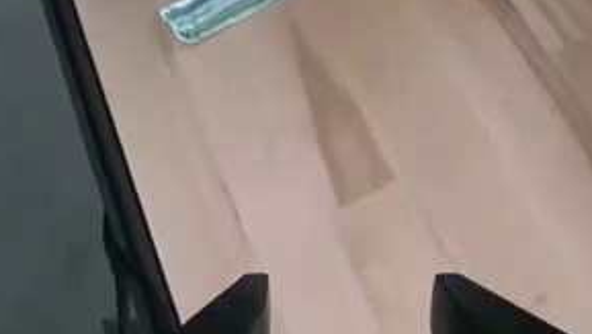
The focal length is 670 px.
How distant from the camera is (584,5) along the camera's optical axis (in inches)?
12.87

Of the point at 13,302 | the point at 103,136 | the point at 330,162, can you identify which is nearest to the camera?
the point at 330,162

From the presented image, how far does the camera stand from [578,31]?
12.76 inches

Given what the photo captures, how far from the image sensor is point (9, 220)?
1.443 m

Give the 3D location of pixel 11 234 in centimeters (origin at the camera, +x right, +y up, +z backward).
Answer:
(-61.6, -14.7, -142.9)

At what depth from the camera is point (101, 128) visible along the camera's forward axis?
402 millimetres

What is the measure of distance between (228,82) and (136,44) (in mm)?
73

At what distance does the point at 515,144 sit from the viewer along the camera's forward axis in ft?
1.041

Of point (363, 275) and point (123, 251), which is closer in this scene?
point (363, 275)

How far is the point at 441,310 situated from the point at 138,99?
0.328 metres

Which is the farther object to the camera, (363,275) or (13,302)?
(13,302)

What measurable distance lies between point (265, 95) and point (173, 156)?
0.063 meters

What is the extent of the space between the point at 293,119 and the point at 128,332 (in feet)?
0.463

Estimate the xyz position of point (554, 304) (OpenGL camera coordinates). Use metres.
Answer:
(0.114, -0.061, -0.290)

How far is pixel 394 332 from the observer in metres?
0.309

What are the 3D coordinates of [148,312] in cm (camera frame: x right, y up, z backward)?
(-7.9, -7.8, -35.3)

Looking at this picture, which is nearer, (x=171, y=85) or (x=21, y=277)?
(x=171, y=85)

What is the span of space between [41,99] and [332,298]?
1350mm

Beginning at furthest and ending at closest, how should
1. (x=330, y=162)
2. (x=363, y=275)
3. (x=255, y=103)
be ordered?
1. (x=255, y=103)
2. (x=330, y=162)
3. (x=363, y=275)

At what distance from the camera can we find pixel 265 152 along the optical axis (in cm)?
36.0

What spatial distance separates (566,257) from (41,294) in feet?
4.132

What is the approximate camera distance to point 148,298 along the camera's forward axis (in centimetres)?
35.6

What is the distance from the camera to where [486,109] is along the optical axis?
0.328 metres
